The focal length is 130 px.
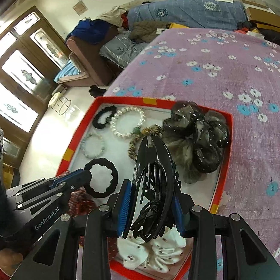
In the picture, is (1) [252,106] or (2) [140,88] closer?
(1) [252,106]

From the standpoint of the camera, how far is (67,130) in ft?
5.79

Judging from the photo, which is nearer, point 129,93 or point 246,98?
point 246,98

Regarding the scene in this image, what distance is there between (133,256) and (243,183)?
16.6cm

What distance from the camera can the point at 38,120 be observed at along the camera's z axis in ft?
8.32

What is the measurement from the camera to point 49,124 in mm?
2175

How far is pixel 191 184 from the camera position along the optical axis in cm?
15.6

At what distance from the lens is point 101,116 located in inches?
10.53

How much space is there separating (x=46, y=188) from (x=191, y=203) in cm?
17.2

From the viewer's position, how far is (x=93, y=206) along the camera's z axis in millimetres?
181

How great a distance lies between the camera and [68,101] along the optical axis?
7.196ft

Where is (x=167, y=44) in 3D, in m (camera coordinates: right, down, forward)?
(0.083, -0.319, 0.348)

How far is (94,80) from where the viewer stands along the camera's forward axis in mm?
1707

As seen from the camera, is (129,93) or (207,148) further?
(129,93)

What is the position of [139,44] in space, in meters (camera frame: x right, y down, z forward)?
(-0.031, -1.066, 1.200)

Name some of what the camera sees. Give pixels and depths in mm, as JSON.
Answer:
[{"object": "hair clip", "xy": [153, 172], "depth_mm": 107}]

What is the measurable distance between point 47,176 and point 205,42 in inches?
85.98

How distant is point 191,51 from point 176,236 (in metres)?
0.41
